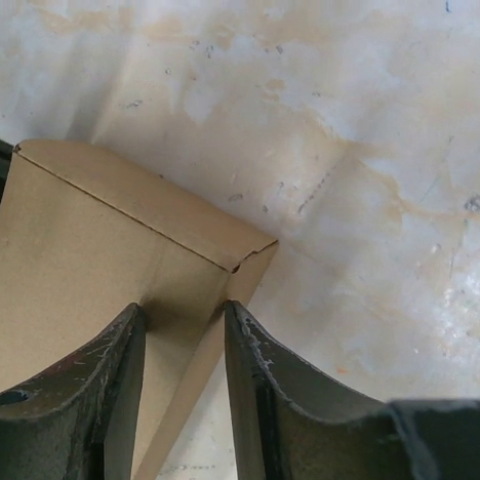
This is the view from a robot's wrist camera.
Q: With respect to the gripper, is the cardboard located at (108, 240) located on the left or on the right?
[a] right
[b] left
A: [b]
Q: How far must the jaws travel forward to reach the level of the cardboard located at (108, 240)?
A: 0.7 inches
